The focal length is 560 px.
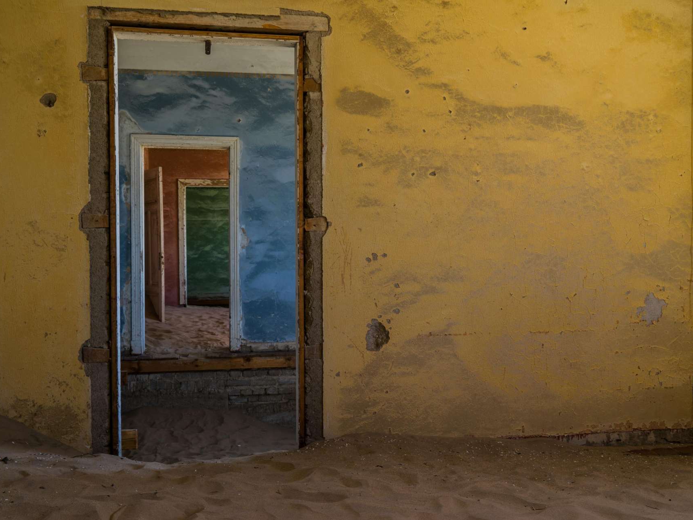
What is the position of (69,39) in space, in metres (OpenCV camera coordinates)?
(-1.46, -1.16, 2.95)

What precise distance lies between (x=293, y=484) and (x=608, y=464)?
1745 mm

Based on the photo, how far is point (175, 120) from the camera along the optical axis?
226 inches

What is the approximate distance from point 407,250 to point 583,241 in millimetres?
1094

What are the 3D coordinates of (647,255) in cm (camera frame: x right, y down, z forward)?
(186, -3, 350)

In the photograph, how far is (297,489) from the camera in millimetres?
2490

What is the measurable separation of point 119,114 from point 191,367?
2640 millimetres

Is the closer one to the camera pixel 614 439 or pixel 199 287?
pixel 614 439

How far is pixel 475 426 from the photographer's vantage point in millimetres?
3336

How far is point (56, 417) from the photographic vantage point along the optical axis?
2.98 meters

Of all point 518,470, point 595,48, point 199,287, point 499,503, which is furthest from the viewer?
point 199,287

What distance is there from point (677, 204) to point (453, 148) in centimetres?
148

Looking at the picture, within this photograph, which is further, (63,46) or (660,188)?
(660,188)

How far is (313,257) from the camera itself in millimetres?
3174

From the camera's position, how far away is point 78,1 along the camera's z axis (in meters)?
2.95

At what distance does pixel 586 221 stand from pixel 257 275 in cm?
346

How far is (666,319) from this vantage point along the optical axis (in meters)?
3.52

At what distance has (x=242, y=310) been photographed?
19.2 feet

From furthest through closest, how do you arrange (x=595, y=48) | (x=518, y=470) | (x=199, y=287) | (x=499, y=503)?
1. (x=199, y=287)
2. (x=595, y=48)
3. (x=518, y=470)
4. (x=499, y=503)

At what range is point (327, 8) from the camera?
3.16 meters

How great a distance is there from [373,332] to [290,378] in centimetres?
270

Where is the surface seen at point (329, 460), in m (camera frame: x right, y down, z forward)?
(-0.09, 1.05, 2.94)

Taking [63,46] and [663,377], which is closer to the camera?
[63,46]
